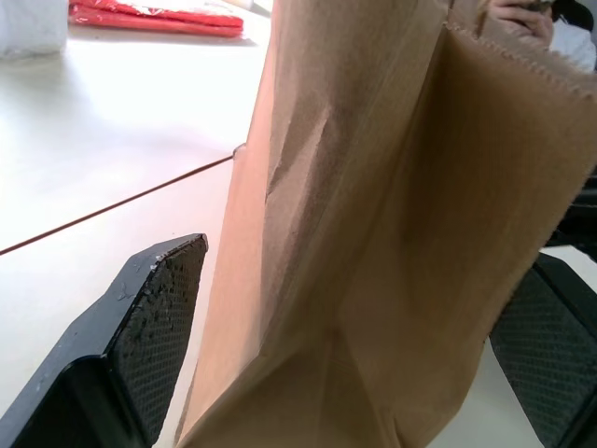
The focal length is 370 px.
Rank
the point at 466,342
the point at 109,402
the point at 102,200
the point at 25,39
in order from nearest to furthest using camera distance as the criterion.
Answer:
1. the point at 109,402
2. the point at 466,342
3. the point at 102,200
4. the point at 25,39

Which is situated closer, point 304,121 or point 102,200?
point 304,121

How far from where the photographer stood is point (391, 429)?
0.10 m

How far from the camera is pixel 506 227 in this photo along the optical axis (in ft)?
0.22

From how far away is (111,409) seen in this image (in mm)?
60

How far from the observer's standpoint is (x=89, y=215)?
187 mm

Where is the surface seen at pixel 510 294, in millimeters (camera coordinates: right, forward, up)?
(44, 74, -14)

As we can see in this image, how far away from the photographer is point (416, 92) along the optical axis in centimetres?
6.2

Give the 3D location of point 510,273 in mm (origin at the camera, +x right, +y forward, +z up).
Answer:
(42, 71, -10)

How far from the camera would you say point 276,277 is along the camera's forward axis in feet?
0.23

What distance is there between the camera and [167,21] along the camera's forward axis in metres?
0.39

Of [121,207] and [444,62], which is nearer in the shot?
[444,62]

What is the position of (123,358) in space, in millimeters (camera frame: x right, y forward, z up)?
(-29, 60, -22)

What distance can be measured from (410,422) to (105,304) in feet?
0.26

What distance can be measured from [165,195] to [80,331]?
16.7 cm

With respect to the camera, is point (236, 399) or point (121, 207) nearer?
point (236, 399)

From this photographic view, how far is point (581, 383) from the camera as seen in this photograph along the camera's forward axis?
6.2 cm

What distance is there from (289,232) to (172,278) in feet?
0.09

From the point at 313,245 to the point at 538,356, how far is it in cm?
5.0

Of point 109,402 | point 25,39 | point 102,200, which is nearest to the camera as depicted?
point 109,402

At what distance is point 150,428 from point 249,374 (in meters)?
0.02

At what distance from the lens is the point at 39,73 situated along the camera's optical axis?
0.882 ft
